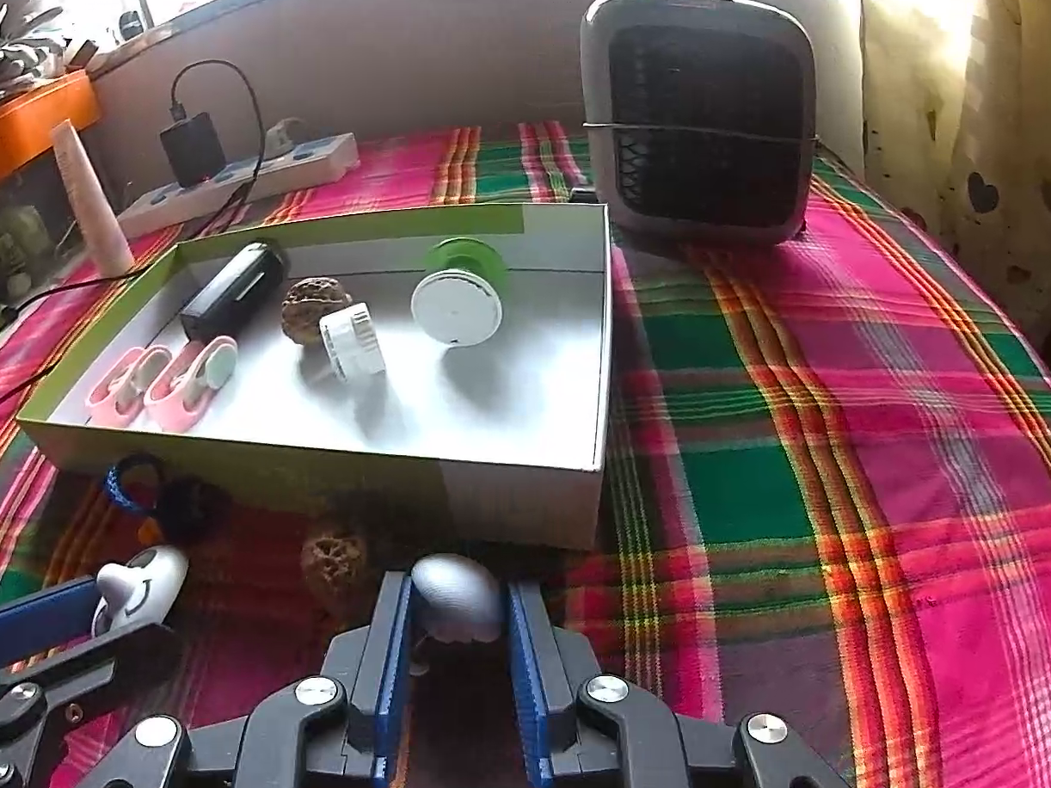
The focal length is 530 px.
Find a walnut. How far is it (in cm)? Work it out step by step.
Location: (311, 299)
Edge pixels: (286, 335), (336, 279)
Size in pixels = sqrt((336 - 286)^2 + (335 - 279)^2) = 75 px
Real size ≈ 3.1 cm
Depth = focal length * real size / size in pixels = 530 * 3.1 / 75 = 21.9 cm
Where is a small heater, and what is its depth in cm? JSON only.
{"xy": [698, 86], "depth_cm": 17.5}
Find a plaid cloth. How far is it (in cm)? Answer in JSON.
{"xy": [866, 529], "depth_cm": 12.4}
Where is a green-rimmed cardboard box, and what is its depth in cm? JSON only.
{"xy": [483, 440], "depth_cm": 17.1}
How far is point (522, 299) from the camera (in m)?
0.219
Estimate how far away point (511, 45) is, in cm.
41.8
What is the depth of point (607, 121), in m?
0.206
